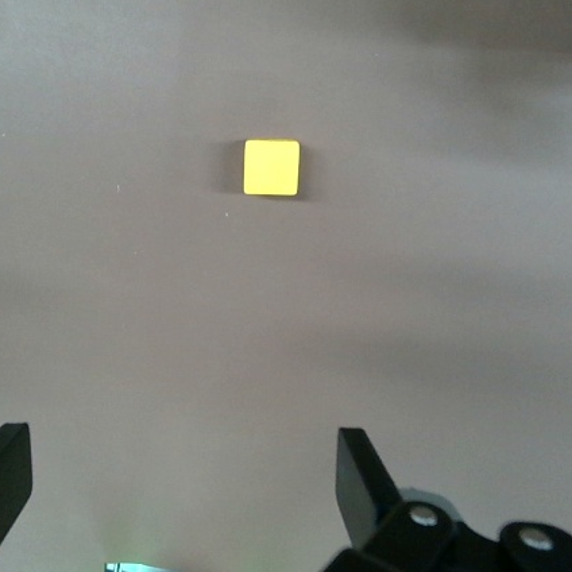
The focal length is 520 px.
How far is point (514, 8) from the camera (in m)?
0.48
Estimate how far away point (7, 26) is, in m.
0.52
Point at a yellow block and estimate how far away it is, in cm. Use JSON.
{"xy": [271, 161], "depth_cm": 47.6}
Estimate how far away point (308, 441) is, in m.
0.60
